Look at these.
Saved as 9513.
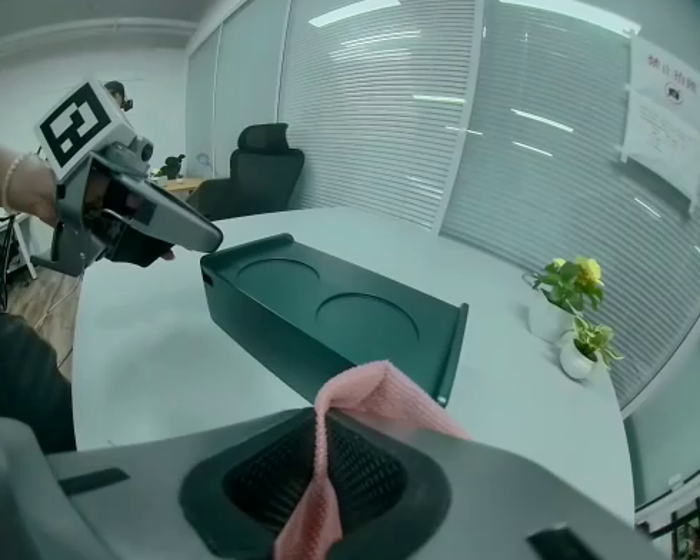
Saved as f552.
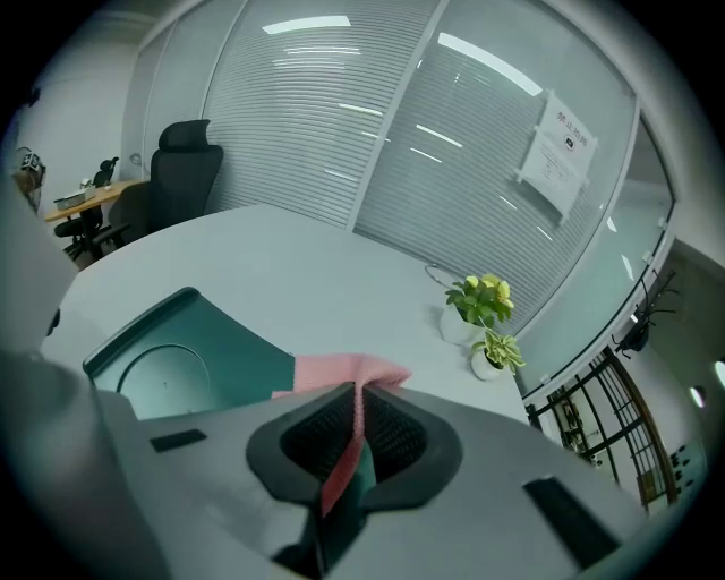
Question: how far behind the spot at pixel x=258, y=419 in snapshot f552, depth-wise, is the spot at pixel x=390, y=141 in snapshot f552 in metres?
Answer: 0.436 m

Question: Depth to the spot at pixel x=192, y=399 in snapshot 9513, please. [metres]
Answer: 0.139 m

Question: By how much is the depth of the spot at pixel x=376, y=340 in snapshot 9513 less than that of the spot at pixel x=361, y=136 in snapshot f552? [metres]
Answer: 0.349 m

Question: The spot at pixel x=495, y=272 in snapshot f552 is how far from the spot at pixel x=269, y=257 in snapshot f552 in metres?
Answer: 0.849 m

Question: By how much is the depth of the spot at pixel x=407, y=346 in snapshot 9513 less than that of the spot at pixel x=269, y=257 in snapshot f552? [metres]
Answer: 0.205 m

